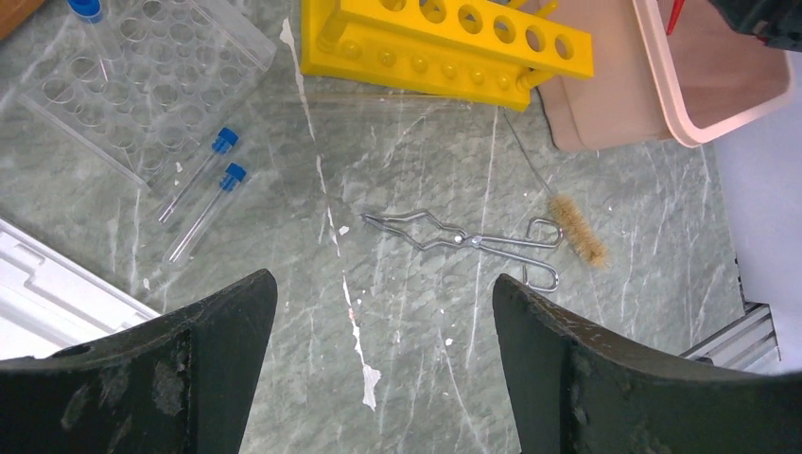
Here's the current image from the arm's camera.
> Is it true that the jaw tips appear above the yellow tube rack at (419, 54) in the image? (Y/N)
N.
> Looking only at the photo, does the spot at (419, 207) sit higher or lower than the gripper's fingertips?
Higher.
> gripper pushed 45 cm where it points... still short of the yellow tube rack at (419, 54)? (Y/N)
N.
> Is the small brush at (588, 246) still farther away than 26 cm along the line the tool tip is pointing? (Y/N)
N.
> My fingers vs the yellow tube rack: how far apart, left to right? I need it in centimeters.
2.1 to the right
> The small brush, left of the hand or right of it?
right
